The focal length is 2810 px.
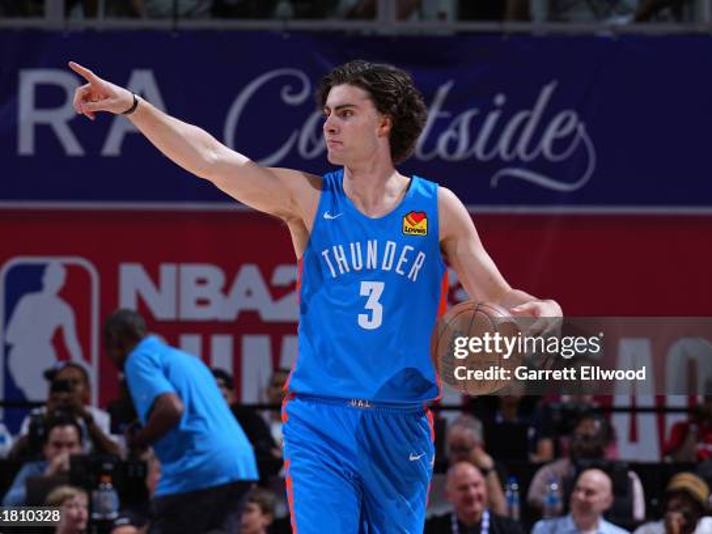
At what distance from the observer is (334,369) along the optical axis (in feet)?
31.1

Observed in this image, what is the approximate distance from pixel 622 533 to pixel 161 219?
527cm

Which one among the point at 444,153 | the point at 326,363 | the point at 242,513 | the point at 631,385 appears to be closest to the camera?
the point at 326,363

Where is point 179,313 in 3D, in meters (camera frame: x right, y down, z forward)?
(-1.26, 0.33, 20.07)

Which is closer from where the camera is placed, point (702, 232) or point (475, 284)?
point (475, 284)

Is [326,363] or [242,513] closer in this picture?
[326,363]

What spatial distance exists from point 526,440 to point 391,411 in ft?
28.5

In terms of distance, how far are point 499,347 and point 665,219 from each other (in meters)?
11.1

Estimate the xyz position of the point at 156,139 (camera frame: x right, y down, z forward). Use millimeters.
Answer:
(-686, -438, 9660)

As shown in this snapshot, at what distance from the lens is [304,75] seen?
20.2 metres

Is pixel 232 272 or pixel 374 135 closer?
pixel 374 135

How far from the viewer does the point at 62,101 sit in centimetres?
2005

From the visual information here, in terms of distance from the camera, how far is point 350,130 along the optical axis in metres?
9.83

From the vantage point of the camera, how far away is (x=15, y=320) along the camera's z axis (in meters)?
20.1

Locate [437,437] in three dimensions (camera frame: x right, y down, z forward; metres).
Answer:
(0.52, 1.09, 17.91)

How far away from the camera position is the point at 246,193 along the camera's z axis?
32.0 feet

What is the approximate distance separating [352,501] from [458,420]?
8353 mm

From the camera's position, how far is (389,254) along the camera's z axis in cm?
960

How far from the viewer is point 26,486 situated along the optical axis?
16.4 meters

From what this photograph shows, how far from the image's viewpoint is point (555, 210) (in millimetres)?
20169

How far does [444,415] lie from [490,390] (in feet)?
35.7

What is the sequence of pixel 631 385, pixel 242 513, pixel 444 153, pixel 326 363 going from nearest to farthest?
pixel 326 363 < pixel 631 385 < pixel 242 513 < pixel 444 153

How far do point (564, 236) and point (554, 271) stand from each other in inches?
10.5
